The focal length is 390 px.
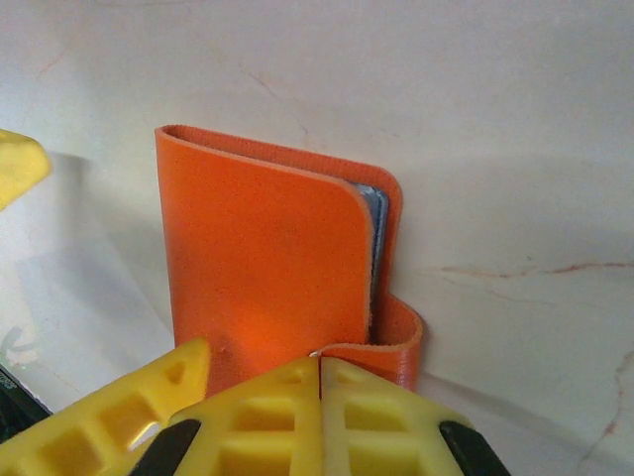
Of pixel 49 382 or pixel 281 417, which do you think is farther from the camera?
pixel 49 382

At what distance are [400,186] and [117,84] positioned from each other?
4.04 inches

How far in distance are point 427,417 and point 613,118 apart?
0.057m

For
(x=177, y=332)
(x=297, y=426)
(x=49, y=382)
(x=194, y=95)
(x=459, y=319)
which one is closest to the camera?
(x=297, y=426)

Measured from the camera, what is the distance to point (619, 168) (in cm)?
6.3

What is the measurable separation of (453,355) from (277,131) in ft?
0.226

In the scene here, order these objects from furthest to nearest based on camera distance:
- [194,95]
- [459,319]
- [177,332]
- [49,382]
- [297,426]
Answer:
[49,382], [177,332], [194,95], [459,319], [297,426]

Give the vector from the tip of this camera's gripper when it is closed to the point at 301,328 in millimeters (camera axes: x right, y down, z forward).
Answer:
(-5, -11, 3)

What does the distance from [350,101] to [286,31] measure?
0.022 meters

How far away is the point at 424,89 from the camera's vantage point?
76 mm

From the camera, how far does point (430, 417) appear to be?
0.213 feet

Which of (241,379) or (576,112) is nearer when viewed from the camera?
(576,112)

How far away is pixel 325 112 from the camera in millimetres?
89

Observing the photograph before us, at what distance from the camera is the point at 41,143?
171 millimetres

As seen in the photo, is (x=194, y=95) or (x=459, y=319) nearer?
(x=459, y=319)

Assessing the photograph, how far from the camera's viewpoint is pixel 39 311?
0.807 ft

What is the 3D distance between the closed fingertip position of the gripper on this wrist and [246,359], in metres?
0.029

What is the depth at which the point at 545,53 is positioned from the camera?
63 mm

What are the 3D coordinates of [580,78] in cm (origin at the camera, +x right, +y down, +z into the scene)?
(4.3, -2.6, 6.2)

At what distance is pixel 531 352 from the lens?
0.080m

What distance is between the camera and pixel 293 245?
0.300 ft

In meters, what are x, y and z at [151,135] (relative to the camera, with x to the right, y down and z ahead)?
(-0.054, -0.034, 0.127)

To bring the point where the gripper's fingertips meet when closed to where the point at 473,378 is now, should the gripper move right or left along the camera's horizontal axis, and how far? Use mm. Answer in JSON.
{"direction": "right", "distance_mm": 35}

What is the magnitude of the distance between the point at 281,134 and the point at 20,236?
0.206 metres

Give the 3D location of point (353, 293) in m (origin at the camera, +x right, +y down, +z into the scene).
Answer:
(0.008, 0.012, 0.087)

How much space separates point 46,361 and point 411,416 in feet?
0.978

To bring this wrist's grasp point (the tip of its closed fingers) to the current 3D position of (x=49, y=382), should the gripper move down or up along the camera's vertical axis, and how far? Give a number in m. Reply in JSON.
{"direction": "down", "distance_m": 0.074}
